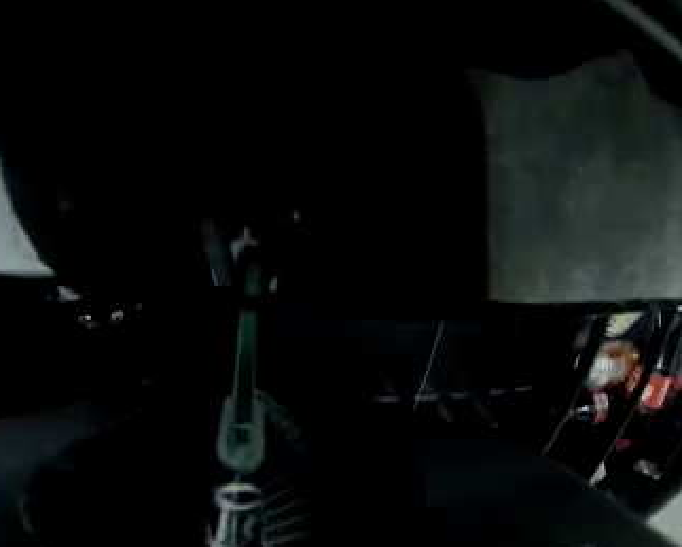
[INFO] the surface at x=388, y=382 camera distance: 494 mm
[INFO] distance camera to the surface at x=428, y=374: 509 mm
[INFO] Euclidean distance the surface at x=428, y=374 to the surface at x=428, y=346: 46 mm
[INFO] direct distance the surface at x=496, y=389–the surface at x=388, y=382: 205 mm
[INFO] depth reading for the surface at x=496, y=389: 549 mm
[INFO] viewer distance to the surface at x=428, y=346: 500 mm
